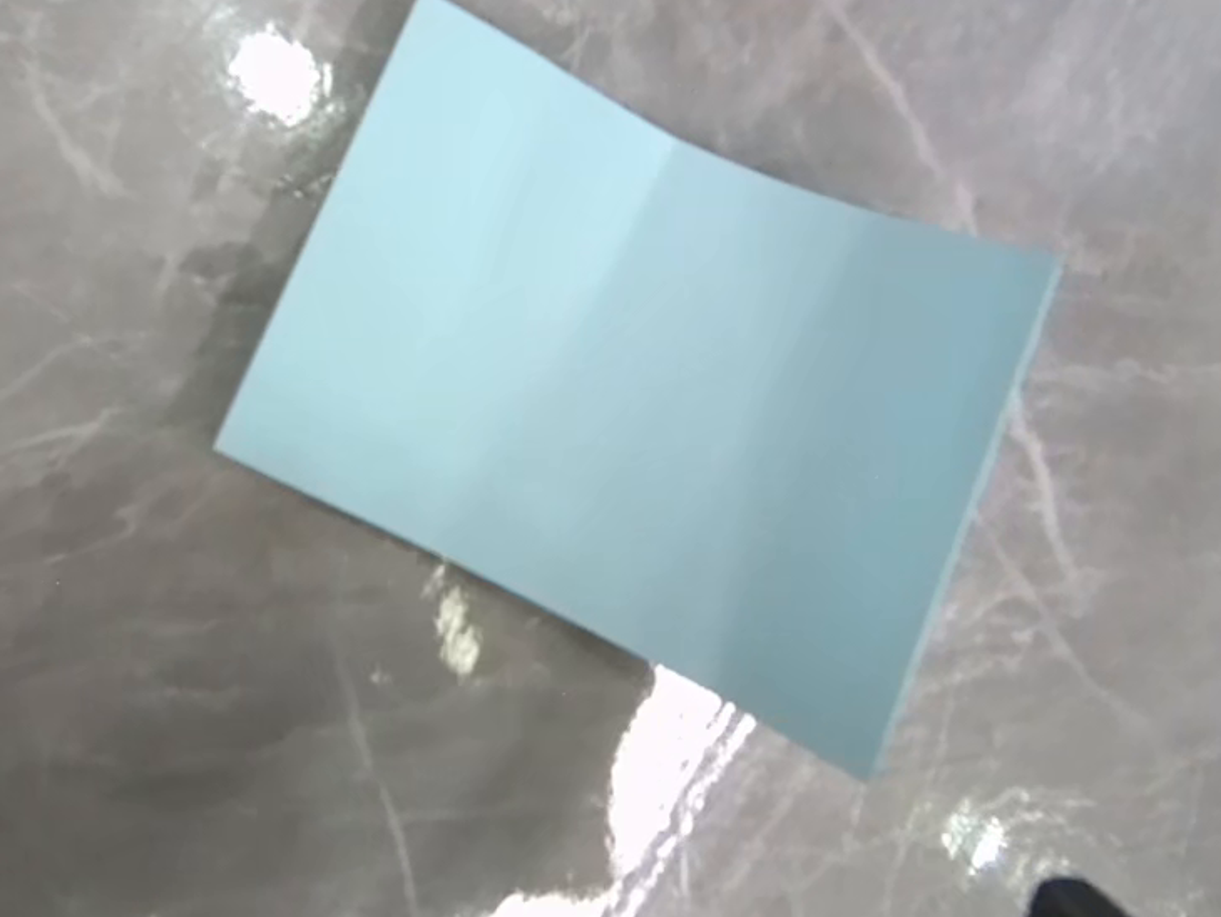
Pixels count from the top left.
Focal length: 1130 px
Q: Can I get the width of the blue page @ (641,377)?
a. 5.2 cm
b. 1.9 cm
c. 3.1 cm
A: a
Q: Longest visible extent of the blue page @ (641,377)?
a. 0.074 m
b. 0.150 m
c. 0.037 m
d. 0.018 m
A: a
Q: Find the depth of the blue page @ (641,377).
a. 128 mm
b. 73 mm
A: a
